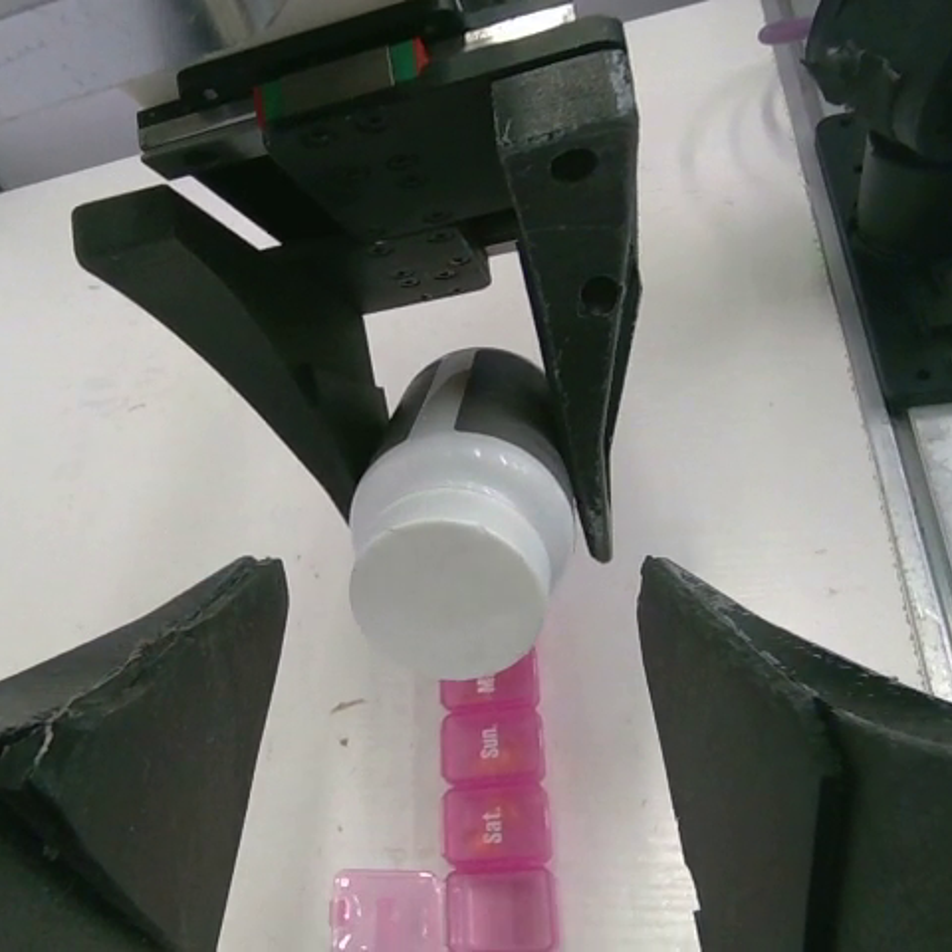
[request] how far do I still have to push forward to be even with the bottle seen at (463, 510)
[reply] Around 0.9 centimetres.
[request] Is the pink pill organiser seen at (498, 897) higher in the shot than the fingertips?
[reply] No.
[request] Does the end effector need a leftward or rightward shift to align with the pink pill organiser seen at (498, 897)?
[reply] Right.
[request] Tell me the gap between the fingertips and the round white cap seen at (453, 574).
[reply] Around 0.1 centimetres.
